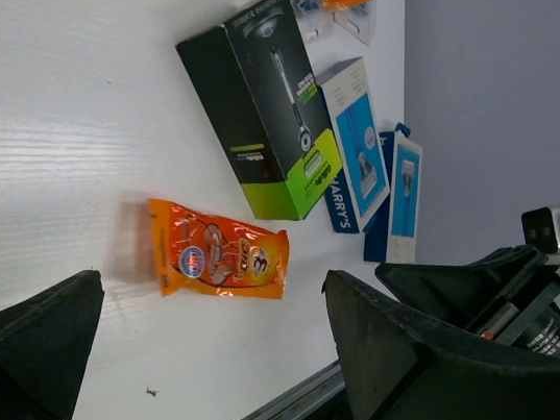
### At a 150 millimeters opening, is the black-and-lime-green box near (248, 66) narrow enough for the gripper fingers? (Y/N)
Y.

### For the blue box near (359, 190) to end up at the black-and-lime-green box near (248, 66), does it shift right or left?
left

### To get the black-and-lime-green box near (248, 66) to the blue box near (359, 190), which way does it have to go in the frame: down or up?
down

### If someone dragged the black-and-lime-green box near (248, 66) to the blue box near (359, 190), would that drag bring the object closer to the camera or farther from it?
farther

